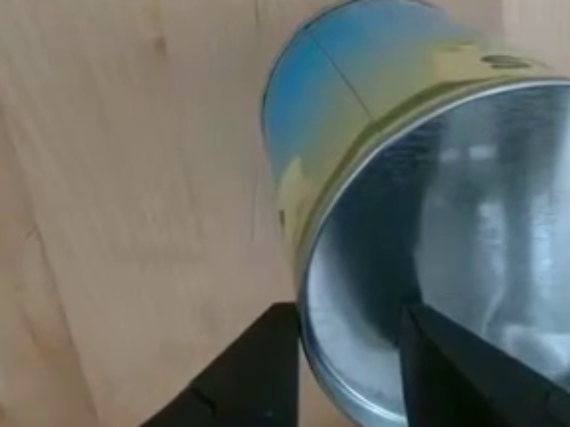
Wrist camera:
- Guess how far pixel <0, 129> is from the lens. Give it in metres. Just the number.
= 0.17
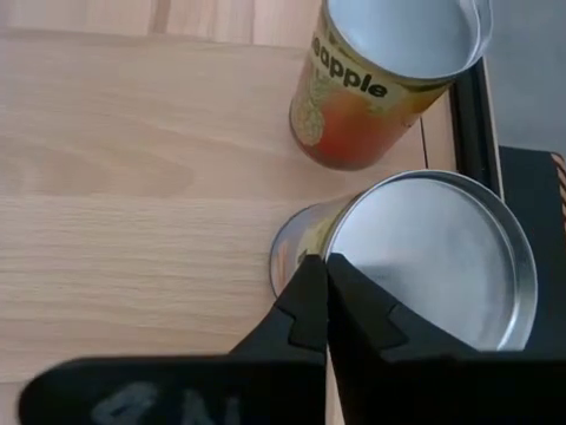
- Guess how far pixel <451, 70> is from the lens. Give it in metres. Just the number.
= 0.15
